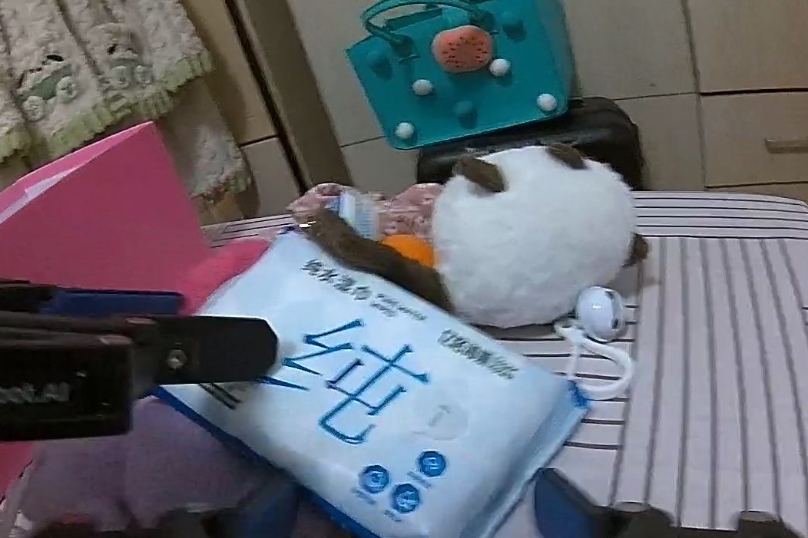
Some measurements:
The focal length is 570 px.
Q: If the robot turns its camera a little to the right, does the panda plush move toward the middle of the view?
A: yes
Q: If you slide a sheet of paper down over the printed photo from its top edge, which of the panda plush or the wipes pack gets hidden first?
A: the panda plush
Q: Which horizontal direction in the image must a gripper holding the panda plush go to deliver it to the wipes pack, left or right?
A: left
